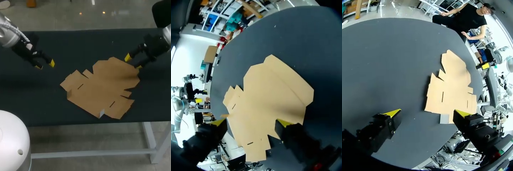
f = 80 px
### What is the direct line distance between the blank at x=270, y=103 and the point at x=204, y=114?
I get 270.2 cm.

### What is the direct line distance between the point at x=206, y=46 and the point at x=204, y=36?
I get 51.7 cm.

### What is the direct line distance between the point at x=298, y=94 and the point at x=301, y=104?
I get 2.7 cm.

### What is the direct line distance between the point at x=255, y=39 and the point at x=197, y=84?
I get 319.1 cm.

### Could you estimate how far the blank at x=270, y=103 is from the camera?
21.0 cm, roughly.

